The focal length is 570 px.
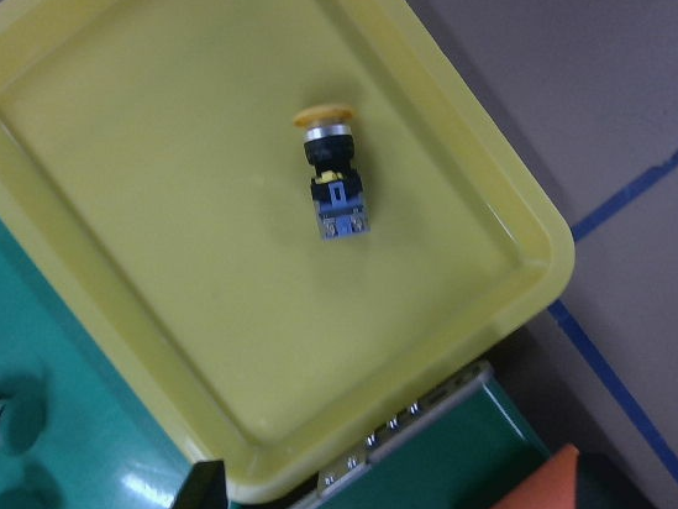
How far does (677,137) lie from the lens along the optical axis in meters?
0.359

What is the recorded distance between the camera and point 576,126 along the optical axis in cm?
36.0

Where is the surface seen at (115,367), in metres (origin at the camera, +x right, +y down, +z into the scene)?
(-0.142, 0.072, 0.369)

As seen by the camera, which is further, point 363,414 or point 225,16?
point 225,16

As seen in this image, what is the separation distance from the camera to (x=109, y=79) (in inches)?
14.36

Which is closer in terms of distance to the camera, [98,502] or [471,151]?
[471,151]

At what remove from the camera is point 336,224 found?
0.328 m

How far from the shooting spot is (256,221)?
1.198 ft

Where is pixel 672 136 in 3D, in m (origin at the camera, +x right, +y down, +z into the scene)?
(0.211, -0.075, 0.359)

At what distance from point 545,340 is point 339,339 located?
0.132 meters

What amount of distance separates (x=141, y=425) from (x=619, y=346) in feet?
1.021

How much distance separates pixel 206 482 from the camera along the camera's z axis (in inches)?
5.18

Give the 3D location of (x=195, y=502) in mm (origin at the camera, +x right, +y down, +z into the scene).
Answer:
(-31, 53, 123)

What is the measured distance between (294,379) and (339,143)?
152 mm

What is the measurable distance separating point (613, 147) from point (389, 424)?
0.222 m

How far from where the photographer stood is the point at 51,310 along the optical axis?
0.370 m

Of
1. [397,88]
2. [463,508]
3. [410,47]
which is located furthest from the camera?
[397,88]

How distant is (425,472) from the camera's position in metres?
0.298

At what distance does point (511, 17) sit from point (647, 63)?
91 millimetres

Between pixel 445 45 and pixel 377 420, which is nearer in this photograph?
pixel 377 420

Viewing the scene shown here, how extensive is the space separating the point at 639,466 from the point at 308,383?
0.222 meters

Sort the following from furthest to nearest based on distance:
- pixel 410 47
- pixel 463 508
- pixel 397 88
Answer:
1. pixel 397 88
2. pixel 410 47
3. pixel 463 508

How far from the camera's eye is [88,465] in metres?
0.373
